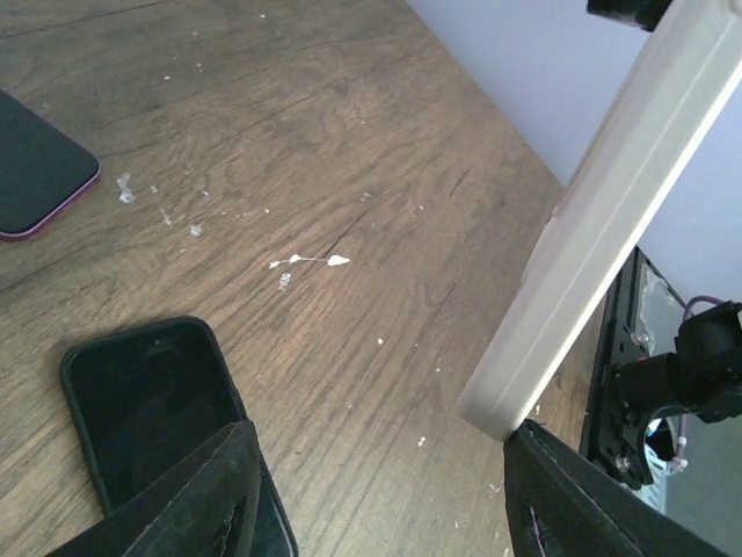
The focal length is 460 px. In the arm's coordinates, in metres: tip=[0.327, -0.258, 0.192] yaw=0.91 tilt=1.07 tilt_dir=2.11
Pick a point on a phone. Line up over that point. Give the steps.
Phone: pixel (48, 168)
Spot straight below the gripper: (180, 505)
Offset right in the image ≈ -0.106 m
Offset up in the image ≈ 0.163 m
Image right, in the arm's axes = (cos(yaw), sin(yaw)) = (cos(0.91), sin(0.91)) = (0.614, 0.790)
Image up, in the arm's axes = (-sin(yaw), cos(yaw)) = (-0.790, 0.614)
Move = offset right × image right + offset up × image up = -0.106 × (0.614, 0.790) + 0.163 × (-0.790, 0.614) = (-0.194, 0.016) m
Goal = tip + move = (0.327, -0.258) + (-0.194, 0.016) = (0.133, -0.242) m
Distance to move = √((-0.194)² + 0.016²) = 0.195 m
Already lined up (within 0.02 m)? 0.195 ≥ 0.02, so no
